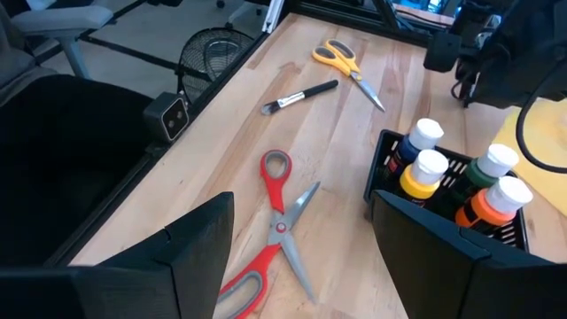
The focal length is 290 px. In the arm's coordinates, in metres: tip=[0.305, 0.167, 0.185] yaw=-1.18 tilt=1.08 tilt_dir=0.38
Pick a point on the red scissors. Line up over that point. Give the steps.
Red scissors: at (279, 225)
Where the gripper would land: below the picture
Gap right in the picture ≈ -0.009 m
Gap up in the picture ≈ 0.092 m
Picture right, in the arm's axes = (cos(yaw), sin(yaw)) = (cos(-1.18), sin(-1.18)) = (0.381, -0.925)
Picture up, in the arm's axes = (-sin(yaw), cos(yaw)) = (0.925, 0.381)
Move = gap right × picture right + gap up × picture up = -0.009 × (0.381, -0.925) + 0.092 × (0.925, 0.381) = (0.082, 0.043) m
Target = tip + move = (0.305, 0.167) + (0.082, 0.043) = (0.387, 0.210) m
Length of the move = √(0.082² + 0.043²) = 0.093 m
Already lined up (within 0.02 m)? 0.093 ≥ 0.02, so no
